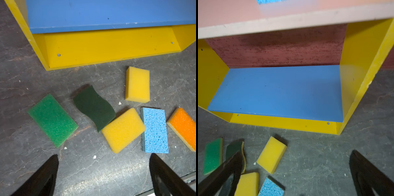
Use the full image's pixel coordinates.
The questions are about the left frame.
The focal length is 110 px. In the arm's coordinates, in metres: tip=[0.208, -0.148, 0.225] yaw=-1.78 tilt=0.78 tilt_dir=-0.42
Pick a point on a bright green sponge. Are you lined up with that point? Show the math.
Bright green sponge: at (52, 119)
Spot straight below the gripper: (87, 140)
Error right in the image ≈ -0.091 m
Error up in the image ≈ 0.048 m
Image right, in the arm's axes = (cos(yaw), sin(yaw)) = (cos(-1.78), sin(-1.78)) = (-0.208, -0.978)
Image up, in the arm's axes = (-sin(yaw), cos(yaw)) = (0.978, -0.208)
Move = error right · image right + error up · image up = -0.091 · (-0.208, -0.978) + 0.048 · (0.978, -0.208) = (0.066, 0.079) m
Goal = tip + move = (0.208, -0.148) + (0.066, 0.079) = (0.274, -0.069) m
Length of the move = √(0.066² + 0.079²) = 0.103 m
Lined up (within 0.02 m)? 0.103 ≥ 0.02, so no
